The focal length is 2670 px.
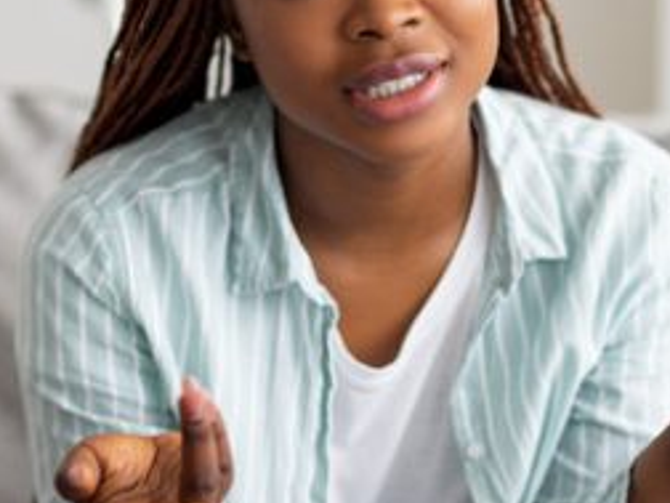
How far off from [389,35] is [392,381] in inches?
9.3

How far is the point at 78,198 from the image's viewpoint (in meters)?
1.63

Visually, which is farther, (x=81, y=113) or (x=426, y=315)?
(x=81, y=113)

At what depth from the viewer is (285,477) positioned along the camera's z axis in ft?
5.26

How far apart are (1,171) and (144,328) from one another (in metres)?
0.50

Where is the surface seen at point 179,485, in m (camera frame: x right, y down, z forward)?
(-0.08, 0.12, 1.39)

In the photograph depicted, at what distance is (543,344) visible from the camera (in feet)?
5.29

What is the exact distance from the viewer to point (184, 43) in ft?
5.46

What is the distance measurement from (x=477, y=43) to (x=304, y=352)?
222 mm

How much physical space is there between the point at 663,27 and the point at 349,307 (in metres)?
1.58

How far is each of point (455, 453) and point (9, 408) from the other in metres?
0.51

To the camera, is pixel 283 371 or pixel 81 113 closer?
pixel 283 371

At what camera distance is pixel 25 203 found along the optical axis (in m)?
2.06

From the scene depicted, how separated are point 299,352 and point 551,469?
170 millimetres

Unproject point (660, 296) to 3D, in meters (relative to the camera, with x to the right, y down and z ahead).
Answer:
(0.20, 0.03, 1.64)

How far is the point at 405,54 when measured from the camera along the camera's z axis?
1513 millimetres

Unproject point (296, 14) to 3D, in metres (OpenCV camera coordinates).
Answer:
(-0.02, -0.13, 1.53)

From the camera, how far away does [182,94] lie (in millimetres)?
1708

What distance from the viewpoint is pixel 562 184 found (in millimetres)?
1662

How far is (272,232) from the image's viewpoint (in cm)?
163
